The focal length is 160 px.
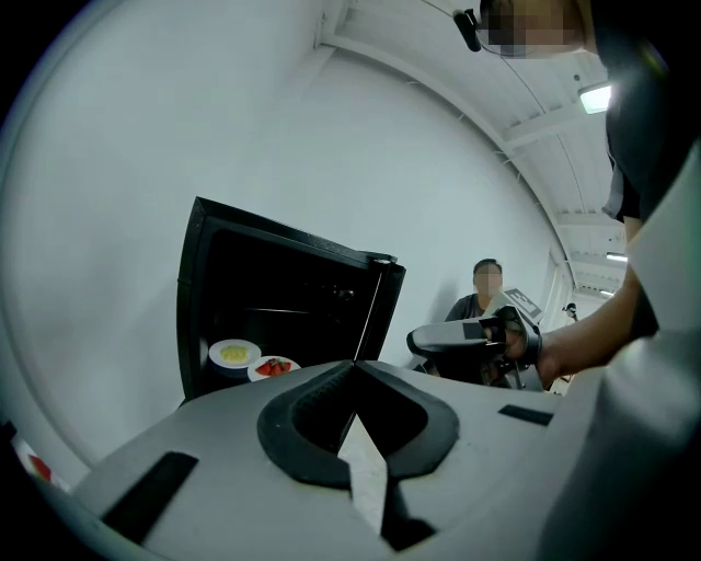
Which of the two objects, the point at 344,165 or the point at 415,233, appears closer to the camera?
the point at 344,165

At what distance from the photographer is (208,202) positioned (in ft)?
0.526

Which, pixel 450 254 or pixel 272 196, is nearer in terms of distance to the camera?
pixel 272 196

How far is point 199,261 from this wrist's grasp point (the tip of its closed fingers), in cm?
22.9

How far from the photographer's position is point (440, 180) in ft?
3.586

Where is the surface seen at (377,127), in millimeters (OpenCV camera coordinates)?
(177, -1063, 903)

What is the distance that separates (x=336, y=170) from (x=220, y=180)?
26.47 inches

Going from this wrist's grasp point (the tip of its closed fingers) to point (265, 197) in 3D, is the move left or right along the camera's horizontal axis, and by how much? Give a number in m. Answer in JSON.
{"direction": "left", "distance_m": 0.487}

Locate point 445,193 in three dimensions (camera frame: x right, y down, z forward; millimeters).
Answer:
(738, -686, 1119)

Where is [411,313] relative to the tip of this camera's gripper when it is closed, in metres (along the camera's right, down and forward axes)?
(0.445, 0.206, 1.096)

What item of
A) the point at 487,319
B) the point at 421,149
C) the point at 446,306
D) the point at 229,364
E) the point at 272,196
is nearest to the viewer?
the point at 487,319

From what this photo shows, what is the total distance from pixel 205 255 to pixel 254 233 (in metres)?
0.074

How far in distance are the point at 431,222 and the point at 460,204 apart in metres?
0.397

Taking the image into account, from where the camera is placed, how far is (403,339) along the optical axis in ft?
4.034

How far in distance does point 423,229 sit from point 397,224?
0.224 m

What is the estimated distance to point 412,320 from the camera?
4.000 ft

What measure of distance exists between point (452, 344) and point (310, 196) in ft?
3.191

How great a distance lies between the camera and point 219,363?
0.339 metres

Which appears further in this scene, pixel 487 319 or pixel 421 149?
pixel 421 149

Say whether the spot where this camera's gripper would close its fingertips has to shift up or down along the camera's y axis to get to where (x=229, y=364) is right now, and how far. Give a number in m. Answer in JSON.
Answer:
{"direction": "down", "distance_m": 0.173}

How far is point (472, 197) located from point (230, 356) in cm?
191.4

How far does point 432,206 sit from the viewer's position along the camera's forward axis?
110.4 cm

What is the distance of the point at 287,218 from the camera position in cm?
85.9

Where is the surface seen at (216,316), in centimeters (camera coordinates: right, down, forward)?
(-41.7, 11.2, 42.0)

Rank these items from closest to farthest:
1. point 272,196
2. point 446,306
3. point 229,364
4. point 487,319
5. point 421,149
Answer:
point 487,319
point 229,364
point 272,196
point 421,149
point 446,306

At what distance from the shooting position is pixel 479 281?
3.060 feet

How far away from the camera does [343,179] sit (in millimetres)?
909
